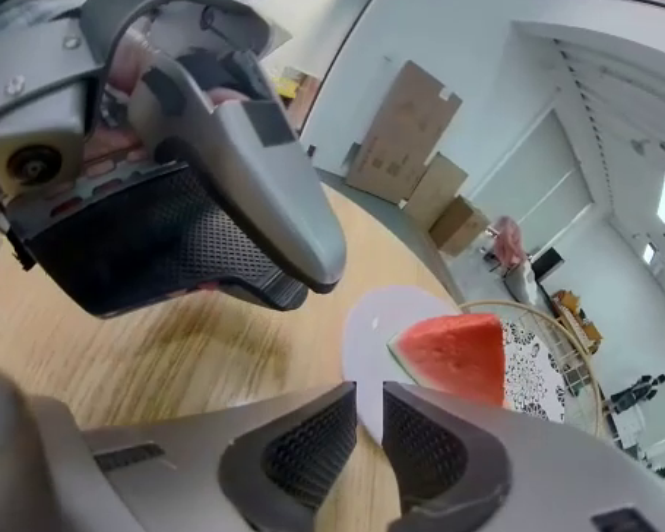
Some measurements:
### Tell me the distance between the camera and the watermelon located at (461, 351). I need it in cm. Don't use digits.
eleven centimetres

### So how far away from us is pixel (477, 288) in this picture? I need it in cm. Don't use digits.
two hundred forty-nine centimetres

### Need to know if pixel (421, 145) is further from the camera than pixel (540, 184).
no

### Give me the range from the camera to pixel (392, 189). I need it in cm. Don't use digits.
two hundred twenty centimetres

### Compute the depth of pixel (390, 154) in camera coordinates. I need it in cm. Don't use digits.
one hundred ninety-four centimetres

